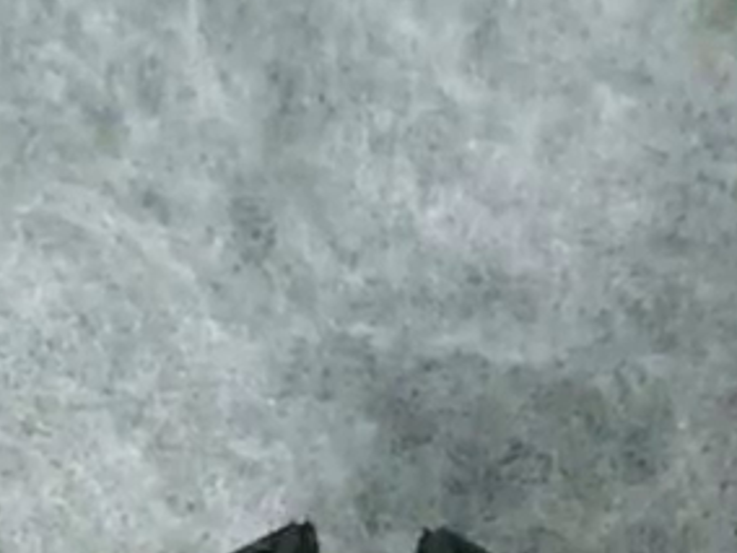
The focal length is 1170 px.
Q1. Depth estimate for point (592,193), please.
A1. Approx. 13.5 centimetres.

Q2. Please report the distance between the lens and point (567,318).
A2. Approx. 13.5 centimetres.

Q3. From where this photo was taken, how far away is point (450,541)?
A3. Approx. 12.2 centimetres.

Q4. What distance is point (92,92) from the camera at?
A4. Approx. 13.2 centimetres.

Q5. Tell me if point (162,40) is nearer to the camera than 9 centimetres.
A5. No.

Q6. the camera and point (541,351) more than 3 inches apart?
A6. Yes.

